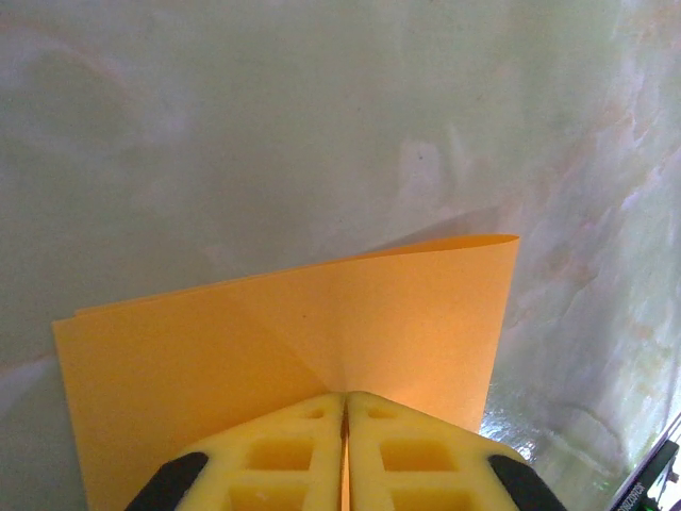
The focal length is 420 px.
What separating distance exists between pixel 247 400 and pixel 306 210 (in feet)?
0.12

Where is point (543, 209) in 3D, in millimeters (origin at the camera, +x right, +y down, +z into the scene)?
(61, -14, 125)

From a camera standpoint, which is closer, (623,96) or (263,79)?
(263,79)

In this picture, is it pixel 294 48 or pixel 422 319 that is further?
pixel 422 319

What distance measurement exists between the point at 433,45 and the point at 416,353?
6.8 cm

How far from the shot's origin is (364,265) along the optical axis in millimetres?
84

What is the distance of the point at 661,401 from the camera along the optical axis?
1.068 ft

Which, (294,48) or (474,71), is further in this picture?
(474,71)

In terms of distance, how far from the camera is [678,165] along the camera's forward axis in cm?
19.2

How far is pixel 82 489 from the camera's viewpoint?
0.206 feet

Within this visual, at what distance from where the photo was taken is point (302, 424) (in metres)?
0.07

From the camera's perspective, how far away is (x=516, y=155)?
4.30 inches

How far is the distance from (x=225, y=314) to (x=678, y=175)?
224 millimetres

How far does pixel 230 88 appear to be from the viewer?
0.06 meters

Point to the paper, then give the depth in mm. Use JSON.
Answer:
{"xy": [319, 330], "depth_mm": 81}

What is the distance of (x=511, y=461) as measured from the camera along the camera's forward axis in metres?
0.06

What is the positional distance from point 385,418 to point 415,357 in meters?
0.03

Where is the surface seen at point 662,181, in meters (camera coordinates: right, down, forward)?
(0.144, -0.033, 0.185)
